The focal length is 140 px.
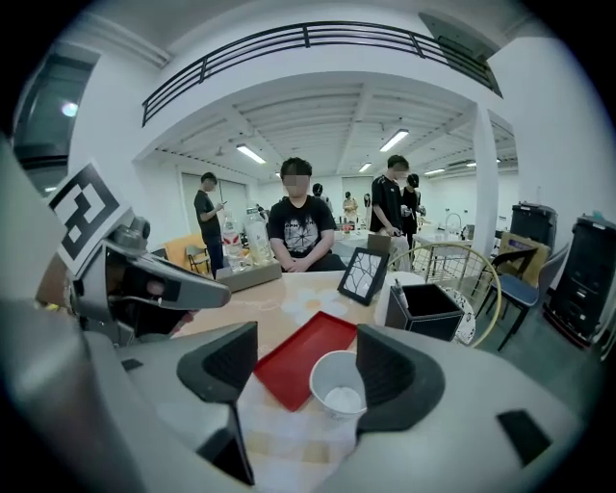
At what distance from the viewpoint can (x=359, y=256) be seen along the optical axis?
428 mm

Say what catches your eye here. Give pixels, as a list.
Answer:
- cup [340,382]

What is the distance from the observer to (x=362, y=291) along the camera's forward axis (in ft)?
1.217

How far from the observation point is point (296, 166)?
854 mm

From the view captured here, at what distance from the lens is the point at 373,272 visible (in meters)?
0.372

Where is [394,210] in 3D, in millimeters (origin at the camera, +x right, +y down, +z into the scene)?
(934, -430, 1434)

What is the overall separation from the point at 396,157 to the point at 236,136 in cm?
274.8

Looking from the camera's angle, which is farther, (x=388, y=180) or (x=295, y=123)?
(x=295, y=123)

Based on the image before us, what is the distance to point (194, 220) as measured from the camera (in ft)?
9.531

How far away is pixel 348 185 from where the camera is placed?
4.759m

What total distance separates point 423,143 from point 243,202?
5532 mm

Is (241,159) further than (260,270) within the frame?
Yes

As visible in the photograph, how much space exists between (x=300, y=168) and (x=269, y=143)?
262.0 centimetres

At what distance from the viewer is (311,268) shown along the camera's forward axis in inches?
36.05

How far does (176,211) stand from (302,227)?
311.9cm

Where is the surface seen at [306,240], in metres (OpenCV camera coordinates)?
(-0.016, -0.063, 0.977)

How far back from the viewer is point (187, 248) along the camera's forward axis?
247.4cm

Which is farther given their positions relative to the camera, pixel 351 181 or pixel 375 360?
pixel 351 181
